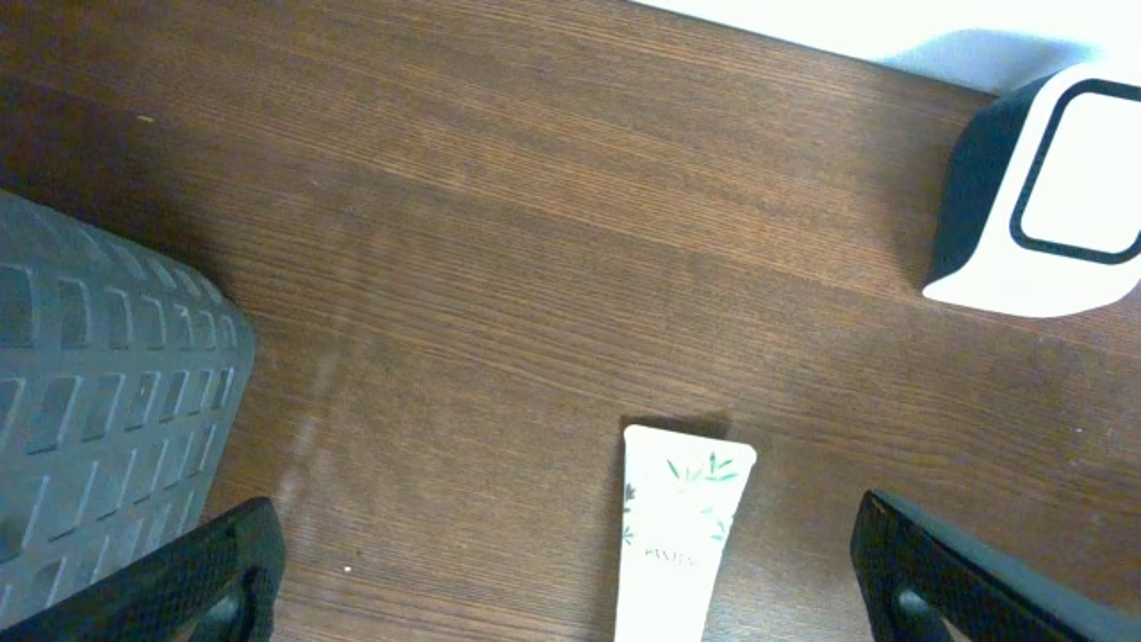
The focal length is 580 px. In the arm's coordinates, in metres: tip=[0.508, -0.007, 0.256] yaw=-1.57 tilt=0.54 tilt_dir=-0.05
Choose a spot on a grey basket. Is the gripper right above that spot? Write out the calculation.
Grey basket: at (125, 336)
Where the gripper would land: (557, 413)
Gap right in the picture ≈ -0.163 m
Gap up in the picture ≈ 0.038 m
Picture right, in the arm's axes = (cos(yaw), sin(yaw)) = (cos(-1.57), sin(-1.57)) = (0.001, -1.000)
Picture up, in the arm's axes = (-sin(yaw), cos(yaw)) = (1.000, 0.001)
Move = gap right * picture right + gap up * picture up = -0.163 * (0.001, -1.000) + 0.038 * (1.000, 0.001) = (0.038, 0.163) m
Target = tip + move = (0.508, -0.007) + (0.038, 0.163) = (0.546, 0.156) m
Length of the move = sqrt(0.038^2 + 0.163^2) = 0.167 m
Lined up (within 0.02 m)? 0.167 >= 0.02, so no
